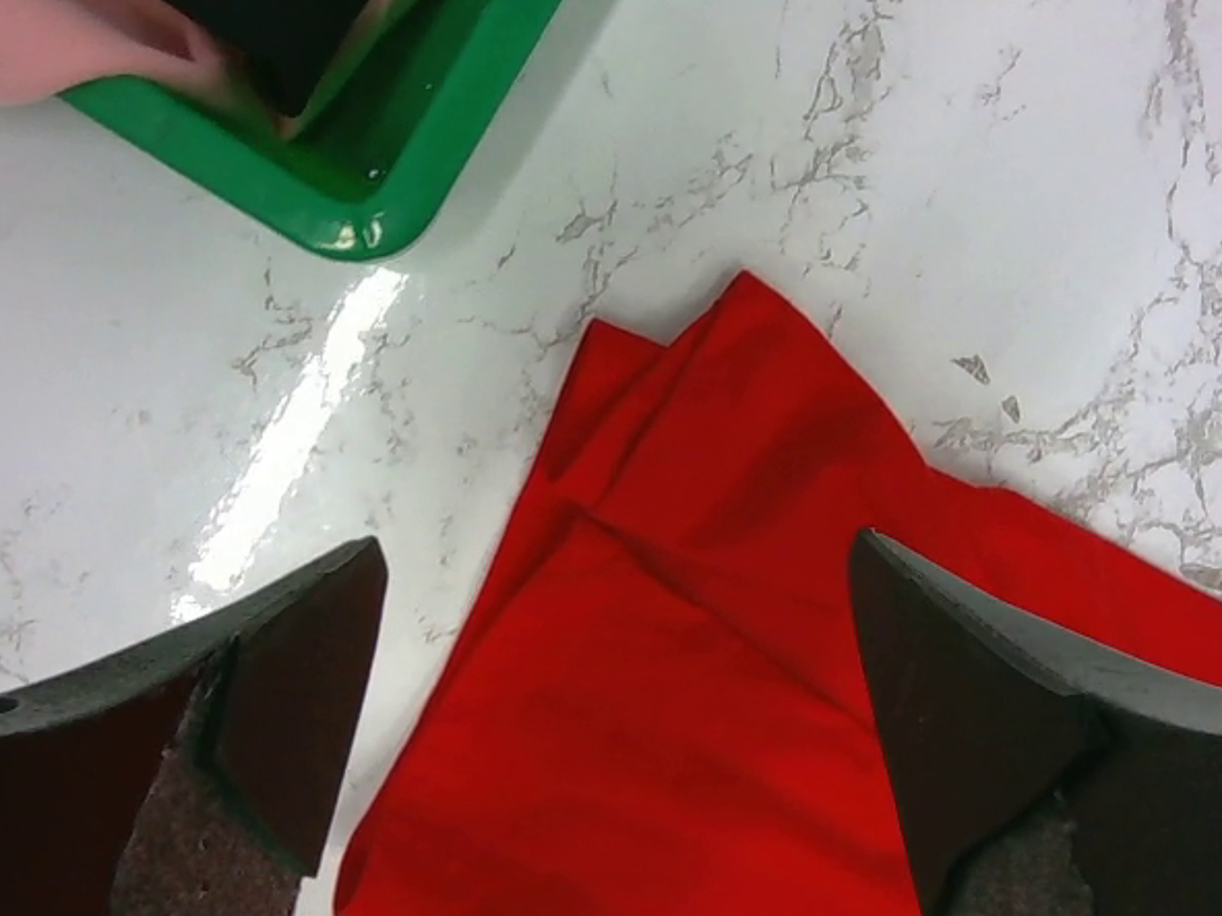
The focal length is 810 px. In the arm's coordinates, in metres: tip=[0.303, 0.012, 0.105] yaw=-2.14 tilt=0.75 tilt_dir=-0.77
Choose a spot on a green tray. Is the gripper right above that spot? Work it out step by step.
Green tray: at (354, 187)
Spot straight below the gripper: (562, 476)
Offset right in the image ≈ -0.048 m
Offset up in the image ≈ 0.073 m
Image right, in the arm's axes = (cos(yaw), sin(yaw)) = (cos(-2.14), sin(-2.14)) = (-0.539, -0.842)
Image up, in the arm's axes = (-sin(yaw), cos(yaw)) = (0.842, -0.539)
Move = offset right · image right + offset up · image up = -0.048 · (-0.539, -0.842) + 0.073 · (0.842, -0.539) = (0.087, 0.001) m
Target = tip + move = (0.303, 0.012) + (0.087, 0.001) = (0.390, 0.013) m
Distance to move = √(0.087² + 0.001²) = 0.087 m
Lined up (within 0.02 m)? 0.087 ≥ 0.02, so no
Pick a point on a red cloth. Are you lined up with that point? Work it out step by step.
Red cloth: at (639, 766)
Spot straight below the gripper: (562, 476)
Offset right in the image ≈ 0.024 m
Offset up in the image ≈ -0.096 m
Image right, in the arm's axes = (cos(yaw), sin(yaw)) = (cos(-2.14), sin(-2.14)) = (-0.539, -0.842)
Image up, in the arm's axes = (-sin(yaw), cos(yaw)) = (0.842, -0.539)
Move = offset right · image right + offset up · image up = 0.024 · (-0.539, -0.842) + (-0.096) · (0.842, -0.539) = (-0.094, 0.032) m
Target = tip + move = (0.303, 0.012) + (-0.094, 0.032) = (0.209, 0.044) m
Distance to move = √((-0.094)² + 0.032²) = 0.099 m
Lined up (within 0.02 m)? 0.099 ≥ 0.02, so no
